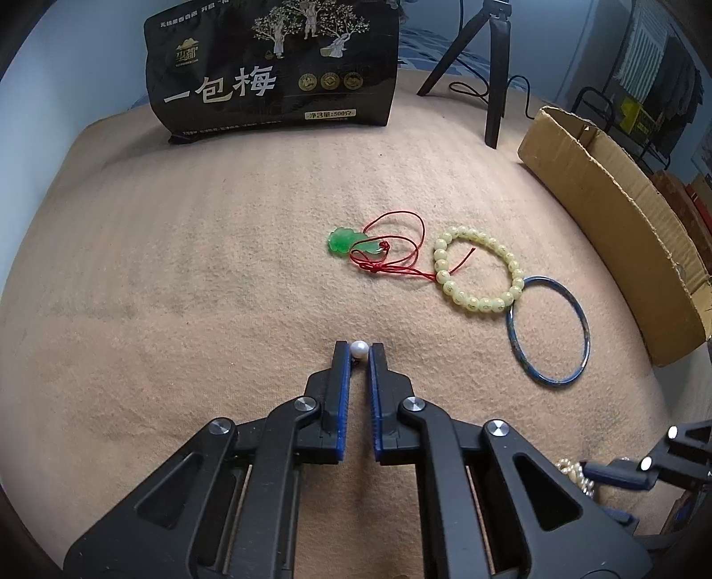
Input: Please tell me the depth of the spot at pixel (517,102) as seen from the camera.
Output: Looks like 34.4 centimetres.
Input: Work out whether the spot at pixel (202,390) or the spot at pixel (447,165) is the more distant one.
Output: I think the spot at pixel (447,165).
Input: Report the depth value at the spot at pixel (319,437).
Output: Its depth is about 6.8 centimetres.
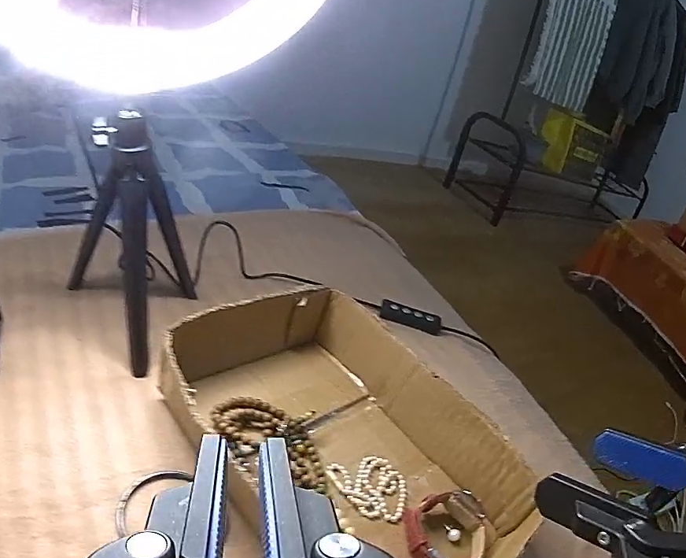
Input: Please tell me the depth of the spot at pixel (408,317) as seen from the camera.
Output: Looks like 51.3 centimetres.
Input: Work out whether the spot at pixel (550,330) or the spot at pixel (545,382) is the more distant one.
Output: I think the spot at pixel (550,330).
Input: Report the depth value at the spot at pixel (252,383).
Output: Its depth is about 37.4 centimetres.
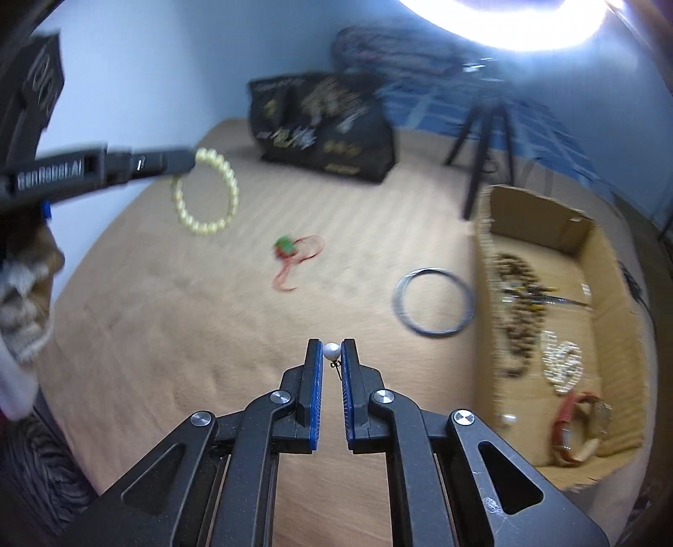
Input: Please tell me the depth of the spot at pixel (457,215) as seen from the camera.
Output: Looks like 28.2 centimetres.
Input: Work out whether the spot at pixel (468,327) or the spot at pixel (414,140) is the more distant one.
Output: I think the spot at pixel (414,140).
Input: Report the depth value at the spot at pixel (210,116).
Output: Its depth is about 51.7 centimetres.
